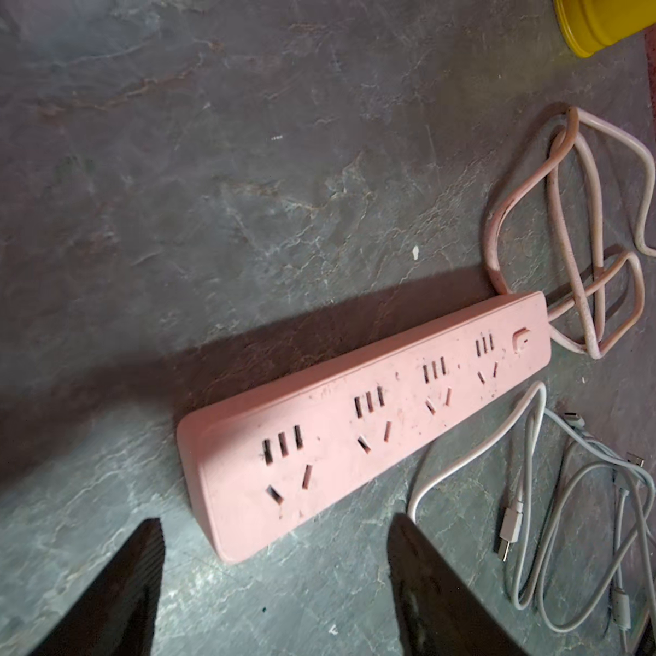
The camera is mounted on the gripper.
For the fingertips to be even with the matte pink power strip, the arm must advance 3 centimetres.
